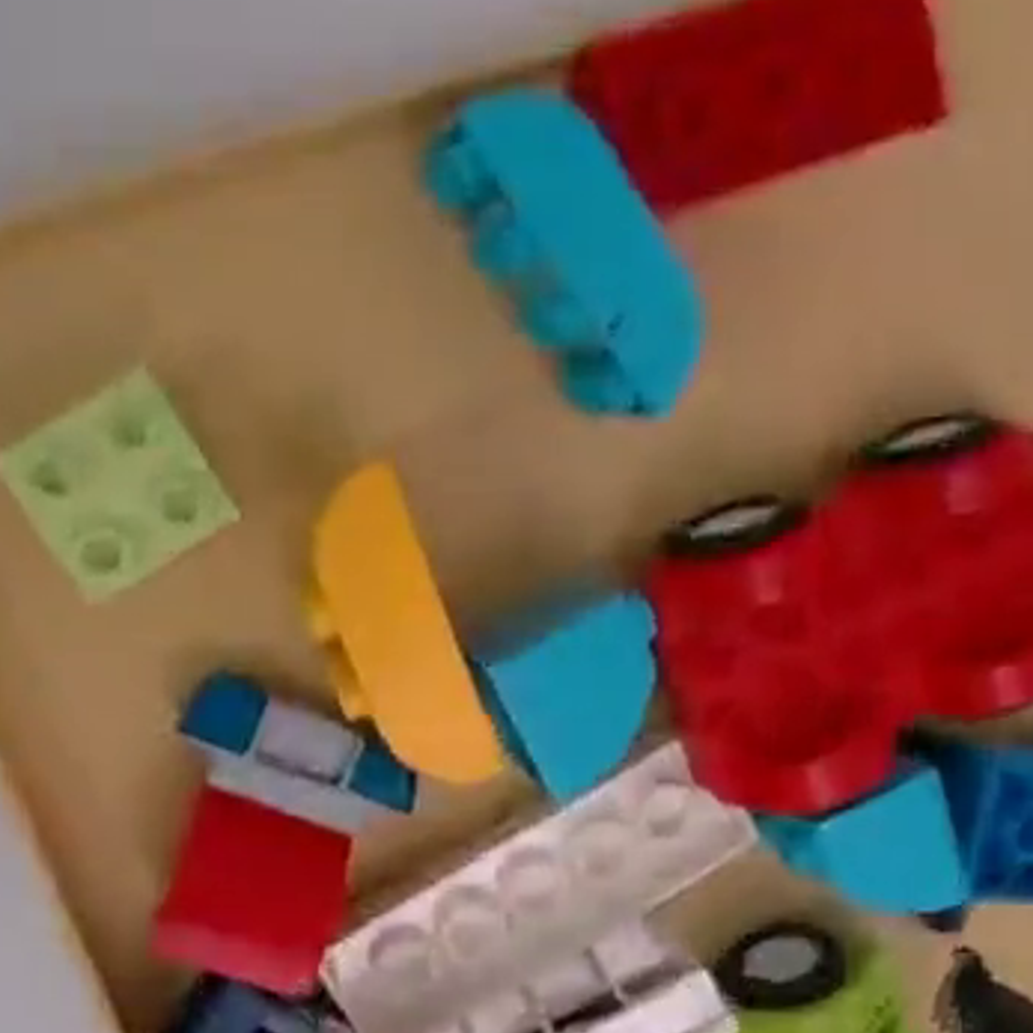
* **grip width for the pale green block at 117,486 (centimetres):** 3.3
* **range the curved yellow-orange block at 397,623 to the pale green block at 117,486 (centimetres):** 5.7
* **lens-to-pale green block at 117,486 distance (centimetres):** 21.1
